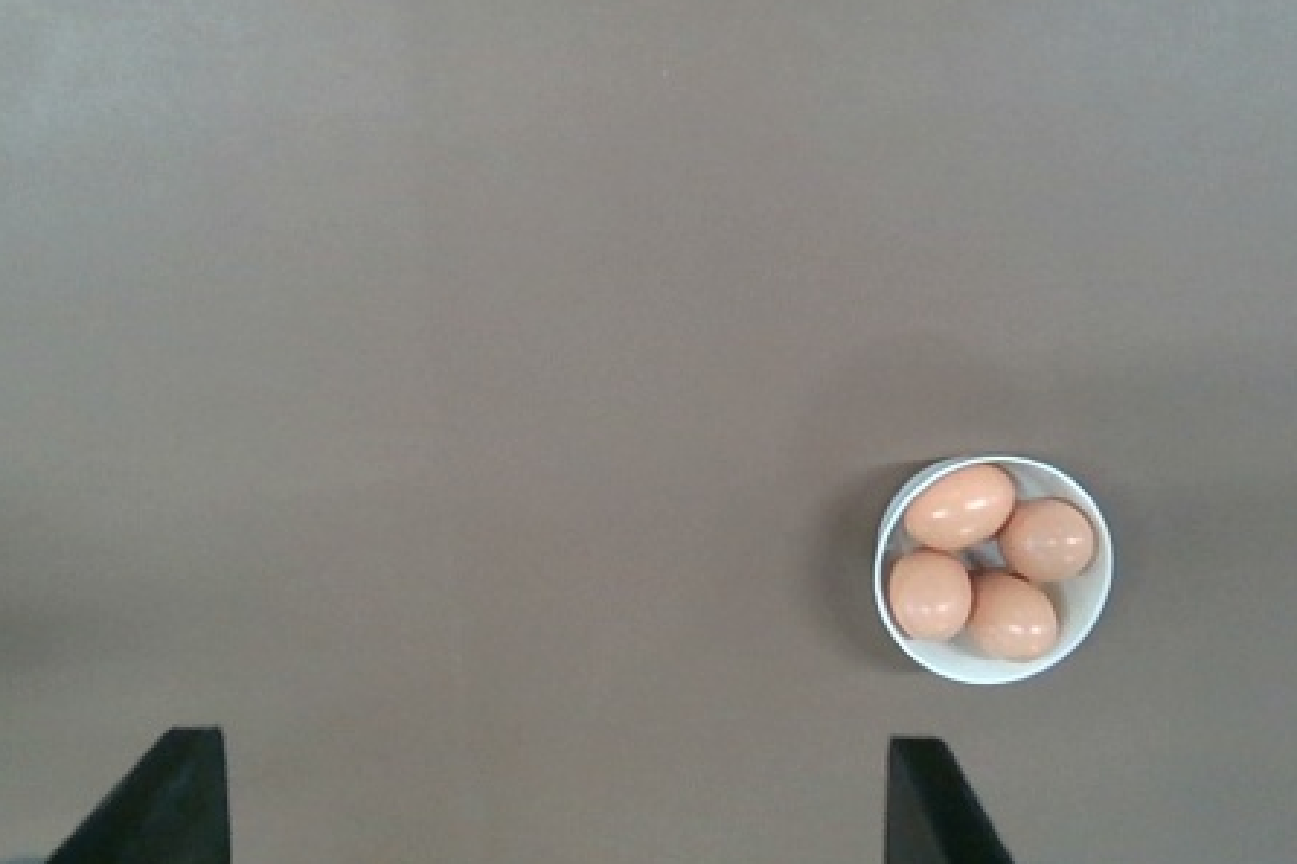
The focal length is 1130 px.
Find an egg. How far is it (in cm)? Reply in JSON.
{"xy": [966, 504], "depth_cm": 55.6}
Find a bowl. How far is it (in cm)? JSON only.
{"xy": [1077, 600], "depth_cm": 57.7}
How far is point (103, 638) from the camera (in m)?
0.606
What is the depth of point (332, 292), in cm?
57.6
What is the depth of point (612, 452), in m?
0.591
